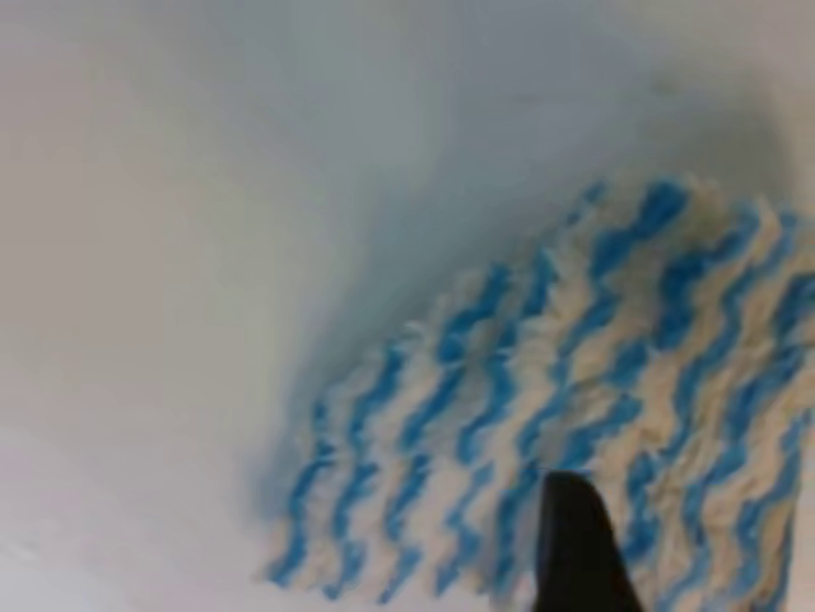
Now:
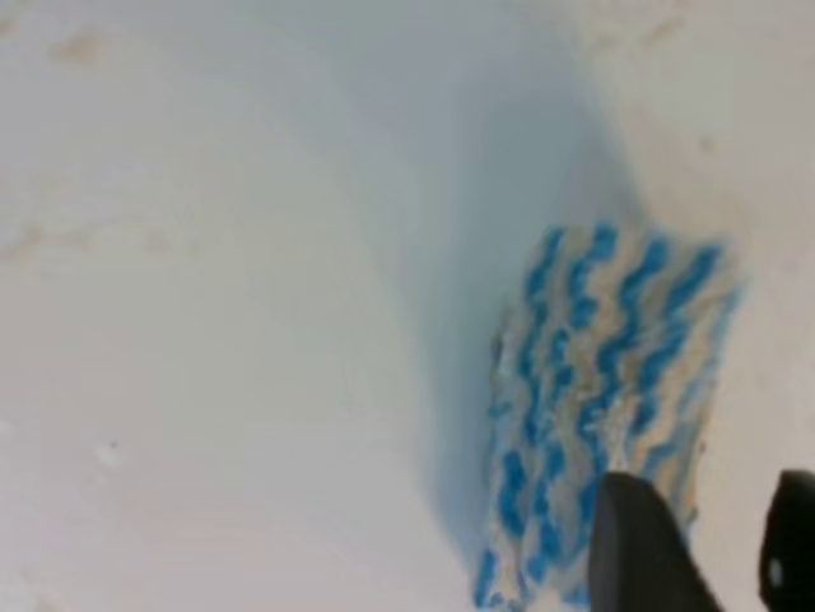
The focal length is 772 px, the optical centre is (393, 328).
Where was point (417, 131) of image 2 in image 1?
out of view
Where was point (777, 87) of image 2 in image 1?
out of view
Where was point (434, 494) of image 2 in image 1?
[277, 433]
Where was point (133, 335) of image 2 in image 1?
out of view
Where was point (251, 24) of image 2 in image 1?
out of view
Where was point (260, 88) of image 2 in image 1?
out of view
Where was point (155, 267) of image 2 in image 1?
out of view
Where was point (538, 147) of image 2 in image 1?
out of view
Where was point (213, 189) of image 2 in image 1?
out of view
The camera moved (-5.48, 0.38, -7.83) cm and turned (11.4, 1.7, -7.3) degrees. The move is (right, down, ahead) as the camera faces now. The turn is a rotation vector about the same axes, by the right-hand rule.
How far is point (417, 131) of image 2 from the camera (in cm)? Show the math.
Match in image 1: out of view, so can't triangulate
Depth by eye ~ 27.6 cm
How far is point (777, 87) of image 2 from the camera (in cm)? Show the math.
Match in image 1: out of view, so can't triangulate
Depth by eye ~ 26.9 cm
